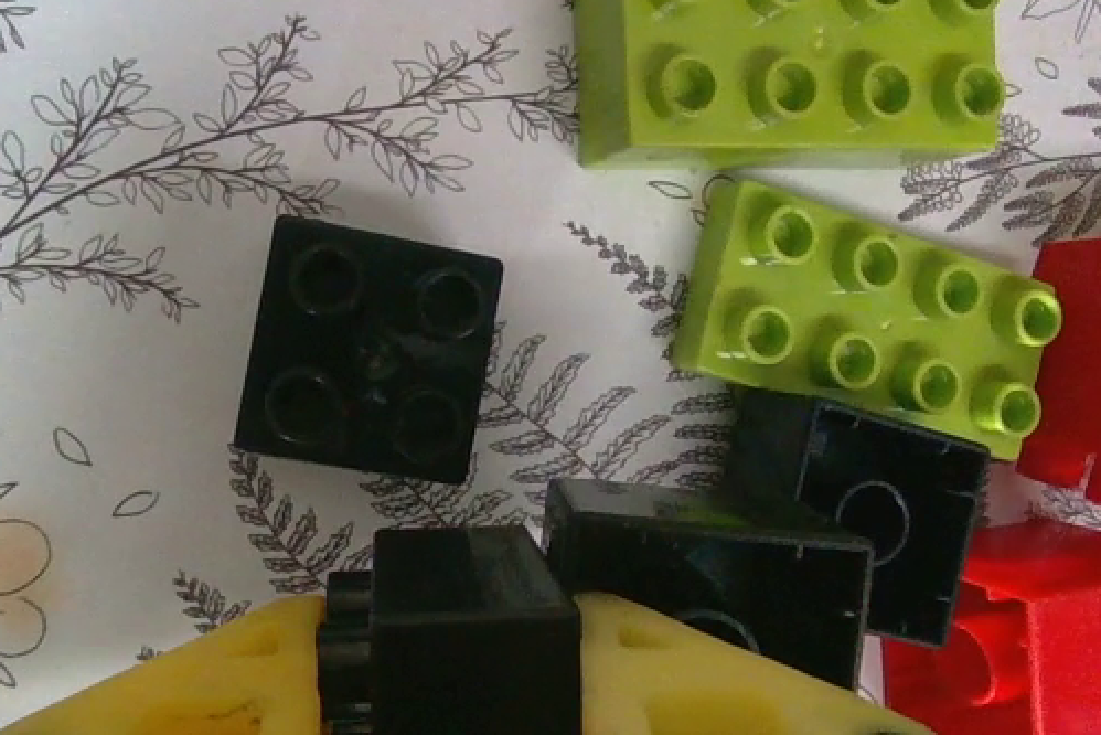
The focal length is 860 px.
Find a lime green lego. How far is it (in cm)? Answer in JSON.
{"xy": [731, 51], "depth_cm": 12.4}
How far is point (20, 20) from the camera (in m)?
0.123
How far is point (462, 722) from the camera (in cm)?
7.3
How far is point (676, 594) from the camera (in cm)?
10.1
